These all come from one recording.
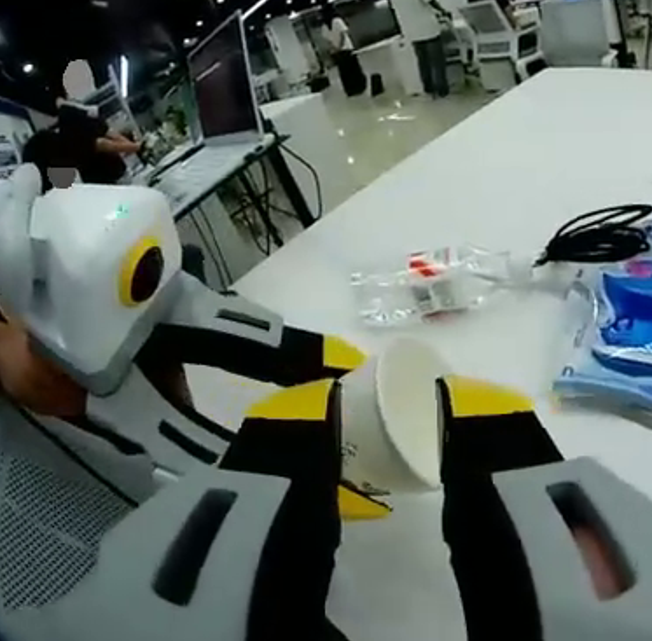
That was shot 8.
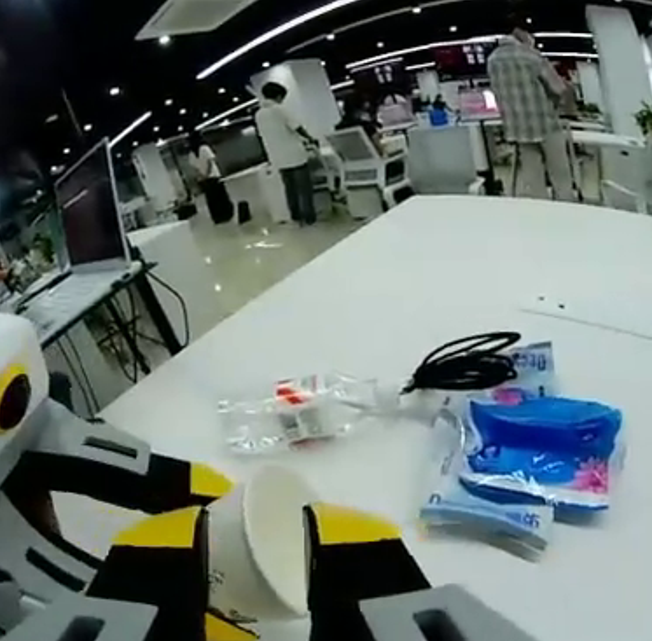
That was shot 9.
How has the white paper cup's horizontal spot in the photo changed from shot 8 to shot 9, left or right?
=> left
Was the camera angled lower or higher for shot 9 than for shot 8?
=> higher
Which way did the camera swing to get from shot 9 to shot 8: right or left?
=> left
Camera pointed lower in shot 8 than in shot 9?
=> yes
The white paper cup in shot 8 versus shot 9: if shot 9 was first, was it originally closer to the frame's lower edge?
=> yes
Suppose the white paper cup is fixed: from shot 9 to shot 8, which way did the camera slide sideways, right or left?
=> left
